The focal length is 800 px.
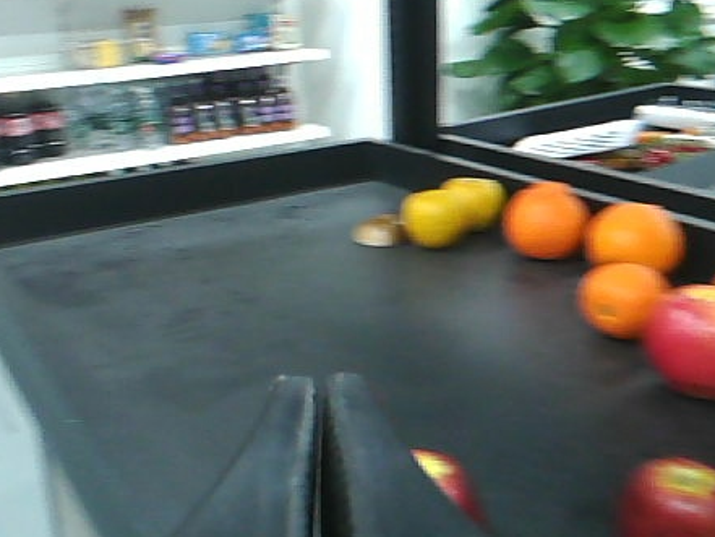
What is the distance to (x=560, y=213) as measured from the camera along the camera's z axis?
997mm

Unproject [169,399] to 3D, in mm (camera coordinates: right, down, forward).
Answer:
(-167, 116, 709)

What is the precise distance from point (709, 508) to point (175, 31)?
2.942m

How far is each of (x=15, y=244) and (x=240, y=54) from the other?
2100 mm

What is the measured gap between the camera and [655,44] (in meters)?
2.457

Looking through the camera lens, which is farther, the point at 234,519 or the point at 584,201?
the point at 584,201

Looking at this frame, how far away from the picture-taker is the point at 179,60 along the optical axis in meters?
2.843

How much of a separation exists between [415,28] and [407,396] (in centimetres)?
80.3

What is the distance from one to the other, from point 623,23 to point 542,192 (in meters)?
1.739

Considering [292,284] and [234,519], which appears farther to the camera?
[292,284]

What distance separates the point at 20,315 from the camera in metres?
0.717

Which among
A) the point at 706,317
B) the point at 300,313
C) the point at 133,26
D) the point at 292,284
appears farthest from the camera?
the point at 133,26

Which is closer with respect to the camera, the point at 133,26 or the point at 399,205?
the point at 399,205

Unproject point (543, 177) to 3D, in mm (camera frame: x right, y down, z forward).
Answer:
(283, -139, 1236)

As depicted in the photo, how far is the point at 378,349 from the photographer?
80.0 centimetres

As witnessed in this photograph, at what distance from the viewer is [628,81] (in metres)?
2.685

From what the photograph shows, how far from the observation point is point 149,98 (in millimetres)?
2853

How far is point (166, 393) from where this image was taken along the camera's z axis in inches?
28.25

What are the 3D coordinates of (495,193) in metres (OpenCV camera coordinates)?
(0.190, -0.103, 1.118)

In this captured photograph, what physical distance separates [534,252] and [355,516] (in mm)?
963

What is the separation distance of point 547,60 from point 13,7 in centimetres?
183.6

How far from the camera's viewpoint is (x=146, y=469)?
0.612 m

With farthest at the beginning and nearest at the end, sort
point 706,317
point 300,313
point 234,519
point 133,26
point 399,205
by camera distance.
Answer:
point 133,26, point 399,205, point 300,313, point 706,317, point 234,519
